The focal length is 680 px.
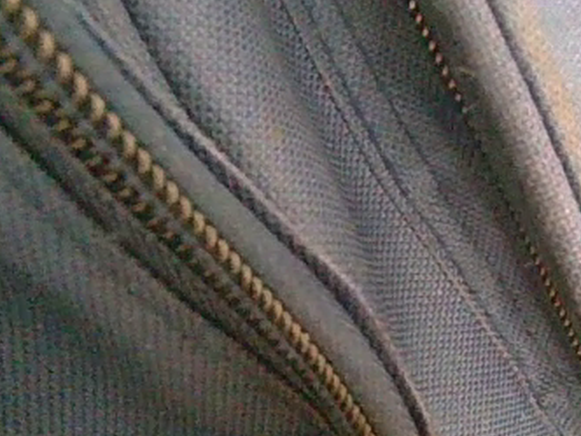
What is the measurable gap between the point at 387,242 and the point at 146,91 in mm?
37

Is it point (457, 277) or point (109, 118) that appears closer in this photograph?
point (109, 118)

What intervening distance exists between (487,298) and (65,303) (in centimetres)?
5.5

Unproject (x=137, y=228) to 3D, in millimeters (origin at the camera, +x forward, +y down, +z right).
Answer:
(73, 1, -15)

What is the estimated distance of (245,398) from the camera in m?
0.09

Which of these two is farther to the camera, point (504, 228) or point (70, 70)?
point (504, 228)

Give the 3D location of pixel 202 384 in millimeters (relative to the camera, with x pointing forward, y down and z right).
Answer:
(85, 20, -11)

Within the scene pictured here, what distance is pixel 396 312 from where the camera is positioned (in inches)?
3.61

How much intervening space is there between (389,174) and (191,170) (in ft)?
0.09

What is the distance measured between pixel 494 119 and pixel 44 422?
0.06m

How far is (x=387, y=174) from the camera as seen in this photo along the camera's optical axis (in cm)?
8.9

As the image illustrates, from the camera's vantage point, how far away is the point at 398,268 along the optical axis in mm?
91

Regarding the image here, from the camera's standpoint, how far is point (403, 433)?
77mm

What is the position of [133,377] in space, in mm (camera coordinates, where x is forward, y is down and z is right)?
(84, 19, -19)

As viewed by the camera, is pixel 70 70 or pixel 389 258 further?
pixel 389 258

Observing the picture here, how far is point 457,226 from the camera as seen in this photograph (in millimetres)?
92

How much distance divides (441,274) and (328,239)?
0.02 meters

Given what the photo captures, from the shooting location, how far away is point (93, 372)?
8.4cm

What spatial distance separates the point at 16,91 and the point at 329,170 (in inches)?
1.41

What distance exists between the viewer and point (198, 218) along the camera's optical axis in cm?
7.1

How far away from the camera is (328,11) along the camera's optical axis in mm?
82
